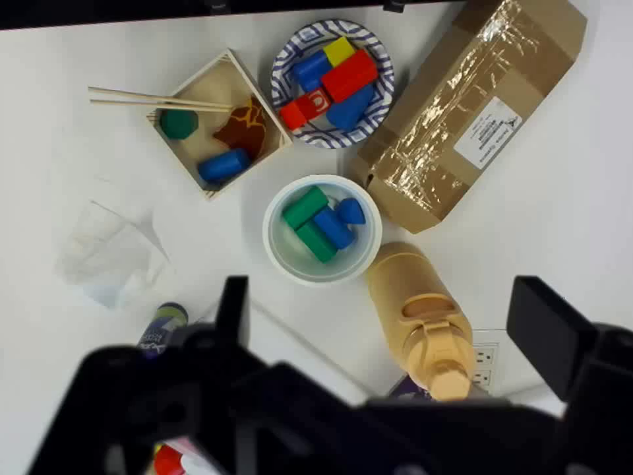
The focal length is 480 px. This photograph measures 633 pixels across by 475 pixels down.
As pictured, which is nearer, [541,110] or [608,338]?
[608,338]

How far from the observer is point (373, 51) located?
585 mm

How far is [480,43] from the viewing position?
54.4 cm

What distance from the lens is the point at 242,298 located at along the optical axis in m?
0.136

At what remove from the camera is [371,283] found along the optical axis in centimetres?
66.5

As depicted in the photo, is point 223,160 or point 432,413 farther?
point 223,160

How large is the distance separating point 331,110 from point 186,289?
0.334 meters

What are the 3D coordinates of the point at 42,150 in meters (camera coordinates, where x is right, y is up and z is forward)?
(-0.366, 0.116, 0.626)

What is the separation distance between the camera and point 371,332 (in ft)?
2.453

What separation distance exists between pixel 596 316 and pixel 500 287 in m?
0.158

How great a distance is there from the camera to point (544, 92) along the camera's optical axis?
1.896ft

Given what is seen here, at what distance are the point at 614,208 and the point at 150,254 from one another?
2.152ft

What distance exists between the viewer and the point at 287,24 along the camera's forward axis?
0.600 meters

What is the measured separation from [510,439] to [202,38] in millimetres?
613

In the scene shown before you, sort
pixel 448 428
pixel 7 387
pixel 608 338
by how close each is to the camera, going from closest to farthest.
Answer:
pixel 448 428 < pixel 608 338 < pixel 7 387

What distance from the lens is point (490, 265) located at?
722mm

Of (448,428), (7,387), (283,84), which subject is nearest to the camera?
(448,428)

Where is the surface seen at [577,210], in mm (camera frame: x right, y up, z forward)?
(364, 37, 700)

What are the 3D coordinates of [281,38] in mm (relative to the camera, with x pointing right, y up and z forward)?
(-45, 249, 605)

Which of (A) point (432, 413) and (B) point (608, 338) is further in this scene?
(B) point (608, 338)

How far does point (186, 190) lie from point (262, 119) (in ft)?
0.482

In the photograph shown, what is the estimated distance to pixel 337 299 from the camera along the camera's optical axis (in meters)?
0.729

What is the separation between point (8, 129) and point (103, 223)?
170mm
